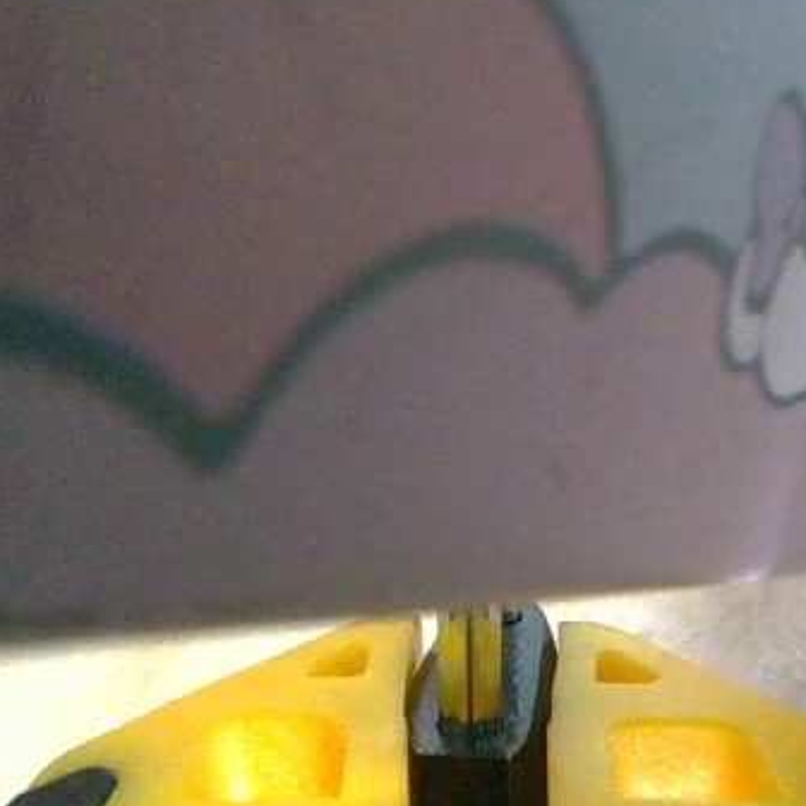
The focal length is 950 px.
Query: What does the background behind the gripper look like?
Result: A bright, pale surface
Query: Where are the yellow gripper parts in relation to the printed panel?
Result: The yellow gripper parts are below the printed panel in the view.
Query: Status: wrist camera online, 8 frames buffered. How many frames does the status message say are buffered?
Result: 8 frames
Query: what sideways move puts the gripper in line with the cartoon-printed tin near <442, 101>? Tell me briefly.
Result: Best guess: 2 mm left.
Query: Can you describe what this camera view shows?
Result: A large printed panel with cartoon-style artwork fills most of the view, with dull pink and blue-grey areas divided by thick dark curved outlines. Yellow gripper parts with a dark piece between them are visible along the bottom. Behind the gripper is a bright, pale background.
